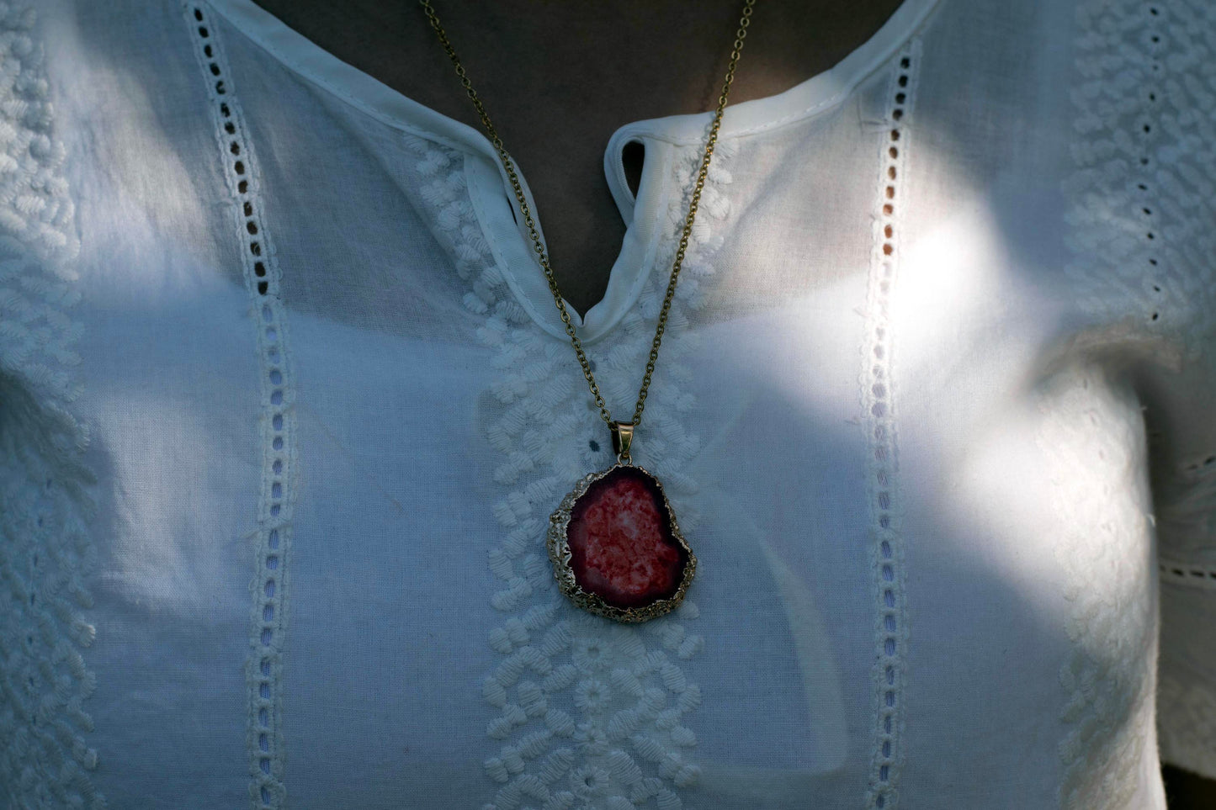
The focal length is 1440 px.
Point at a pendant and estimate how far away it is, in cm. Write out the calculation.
Location: (620, 542)
Opposite edges: (613, 427), (637, 619)
Size in the image = √((637 - 613)² + (619 - 427)²) = 193 px
True size ≈ 5.6 cm
Depth = focal length × true size / size in the image = 1440 × 5.6 / 193 = 41.8 cm
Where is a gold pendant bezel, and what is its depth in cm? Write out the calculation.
Location: (565, 555)
Opposite edges: (562, 499), (664, 614)
Size in the image = √((664 - 562)² + (614 - 499)²) = 154 px
True size ≈ 4.5 cm
Depth = focal length × true size / size in the image = 1440 × 4.5 / 154 = 42.1 cm
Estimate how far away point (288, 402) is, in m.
0.43
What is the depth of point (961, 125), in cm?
47.0
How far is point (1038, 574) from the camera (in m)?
0.44
